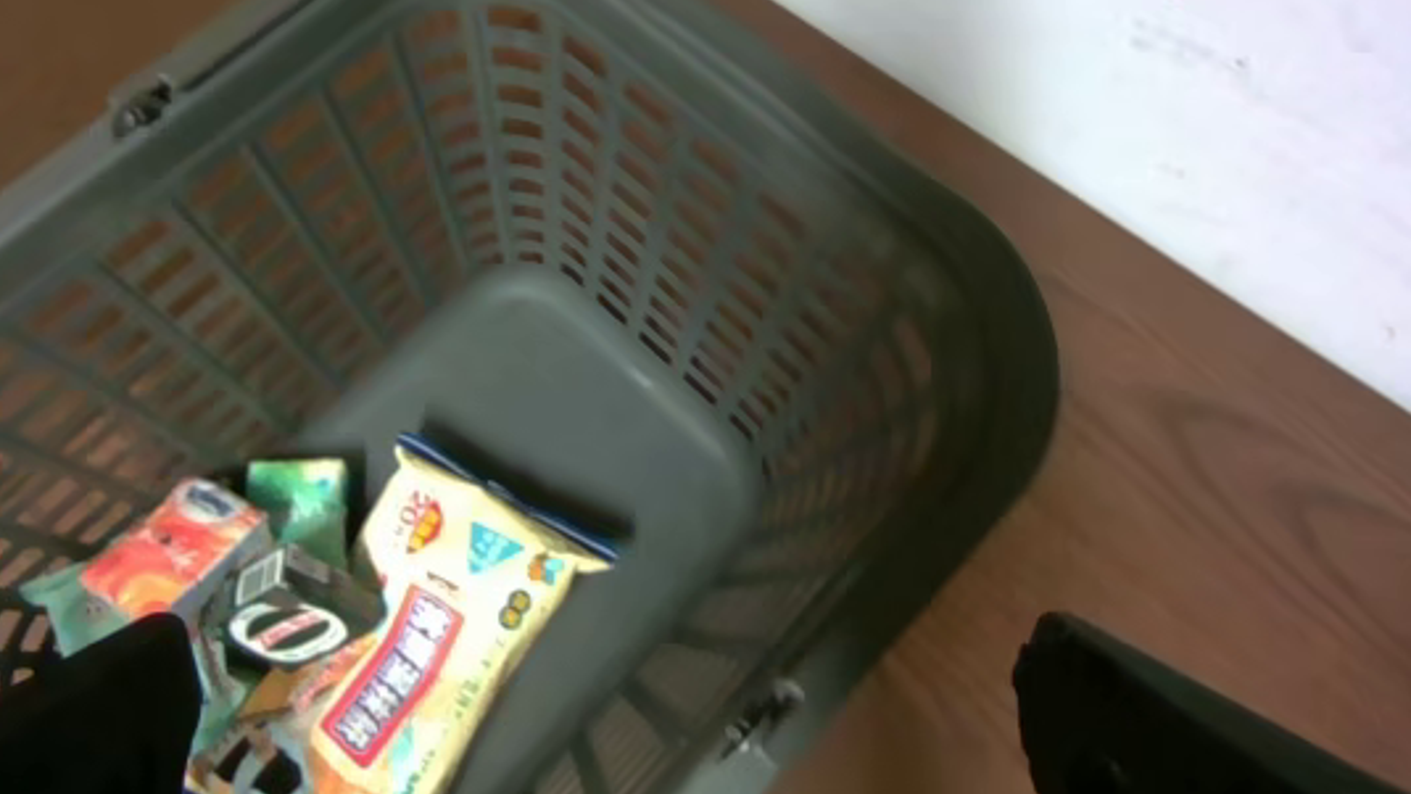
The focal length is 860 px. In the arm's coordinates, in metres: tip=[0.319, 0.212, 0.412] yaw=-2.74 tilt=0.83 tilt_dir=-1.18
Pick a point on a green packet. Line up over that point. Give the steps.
Green packet: pixel (312, 497)
Going straight down, the gripper lands at: (578, 689)
Offset right in the picture ≈ -0.146 m
Offset up in the picture ≈ 0.094 m
Picture right, in the arm's axes = (cos(yaw), sin(yaw)) = (cos(-2.74), sin(-2.74)) = (-0.920, -0.391)
Picture up, in the arm's axes = (-sin(yaw), cos(yaw)) = (0.391, -0.920)
Move = offset right * picture right + offset up * picture up = -0.146 * (-0.920, -0.391) + 0.094 * (0.391, -0.920) = (0.171, -0.029) m
Target = tip + move = (0.319, 0.212) + (0.171, -0.029) = (0.490, 0.183) m
Length of the move = sqrt(0.171^2 + (-0.029)^2) = 0.173 m
Lined up already (within 0.02 m)? 0.173 >= 0.02, so no
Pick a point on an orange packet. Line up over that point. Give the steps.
Orange packet: pixel (170, 542)
Going straight down, the gripper lands at: (578, 689)
Offset right in the picture ≈ -0.201 m
Offset up in the picture ≈ 0.064 m
Picture right, in the arm's axes = (cos(yaw), sin(yaw)) = (cos(-2.74), sin(-2.74)) = (-0.920, -0.391)
Picture up, in the arm's axes = (-sin(yaw), cos(yaw)) = (0.391, -0.920)
Move = offset right * picture right + offset up * picture up = -0.201 * (-0.920, -0.391) + 0.064 * (0.391, -0.920) = (0.210, 0.020) m
Target = tip + move = (0.319, 0.212) + (0.210, 0.020) = (0.529, 0.232) m
Length of the move = sqrt(0.210^2 + 0.020^2) = 0.211 m
Lined up already (within 0.02 m)? 0.211 >= 0.02, so no
